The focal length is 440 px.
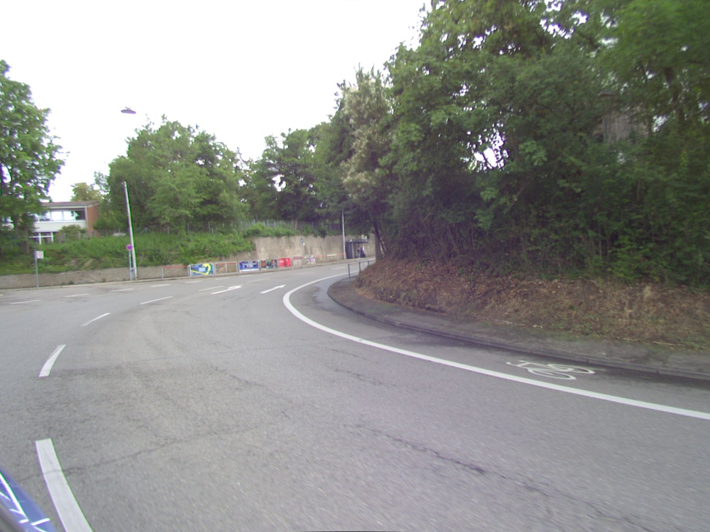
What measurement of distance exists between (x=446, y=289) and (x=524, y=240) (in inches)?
107

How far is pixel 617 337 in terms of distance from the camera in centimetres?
835

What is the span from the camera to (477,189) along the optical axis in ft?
46.0

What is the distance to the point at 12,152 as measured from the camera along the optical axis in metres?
40.3

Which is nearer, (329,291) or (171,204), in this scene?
(329,291)

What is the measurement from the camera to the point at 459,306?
12.0 m

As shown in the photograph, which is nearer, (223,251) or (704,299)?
(704,299)

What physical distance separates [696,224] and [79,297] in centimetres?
2149

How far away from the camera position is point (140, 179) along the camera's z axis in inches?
1778

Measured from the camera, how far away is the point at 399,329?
34.5 feet

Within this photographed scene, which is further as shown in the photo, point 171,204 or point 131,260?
point 171,204

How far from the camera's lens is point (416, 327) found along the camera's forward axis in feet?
35.5

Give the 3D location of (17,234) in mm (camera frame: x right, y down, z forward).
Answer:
(-30546, -2799, 40074)

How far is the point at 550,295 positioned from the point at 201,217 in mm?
41086

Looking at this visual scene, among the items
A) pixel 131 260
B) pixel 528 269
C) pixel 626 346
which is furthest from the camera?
pixel 131 260

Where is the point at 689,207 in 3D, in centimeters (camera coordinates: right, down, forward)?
(653, -111, 865)

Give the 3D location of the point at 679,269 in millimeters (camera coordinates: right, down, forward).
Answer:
(6648, 75, 9088)

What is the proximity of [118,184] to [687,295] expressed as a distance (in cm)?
4675

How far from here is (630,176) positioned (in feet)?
29.8

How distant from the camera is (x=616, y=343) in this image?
26.0 ft

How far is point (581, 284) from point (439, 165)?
4.58 m

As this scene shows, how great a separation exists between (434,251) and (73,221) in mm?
60806

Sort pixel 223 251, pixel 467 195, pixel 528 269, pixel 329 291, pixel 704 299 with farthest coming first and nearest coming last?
pixel 223 251 → pixel 329 291 → pixel 467 195 → pixel 528 269 → pixel 704 299
